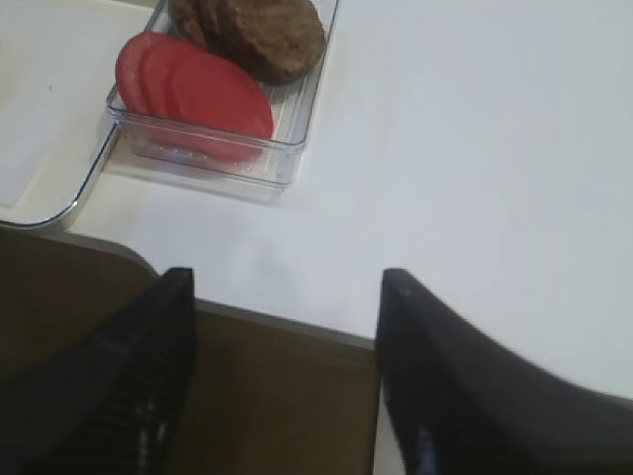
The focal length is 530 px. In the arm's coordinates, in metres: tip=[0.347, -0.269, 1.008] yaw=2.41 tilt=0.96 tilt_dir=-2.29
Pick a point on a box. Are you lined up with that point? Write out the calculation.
Box: pixel (225, 74)
Spot straight below the gripper: (290, 444)
Gap right in the picture: about -0.047 m
Gap up in the picture: about 0.240 m
Picture right, in the arm's axes = (cos(yaw), sin(yaw)) = (cos(2.41), sin(2.41)) = (-0.744, 0.668)
Picture up, in the arm's axes = (-sin(yaw), cos(yaw)) = (-0.668, -0.744)
Move = gap right * picture right + gap up * picture up = -0.047 * (-0.744, 0.668) + 0.240 * (-0.668, -0.744) = (-0.125, -0.210) m
Goal = tip + move = (0.347, -0.269) + (-0.125, -0.210) = (0.222, -0.479) m
Length of the move = sqrt((-0.125)^2 + (-0.210)^2) = 0.244 m
Lined up (within 0.02 m)? 0.244 >= 0.02, so no
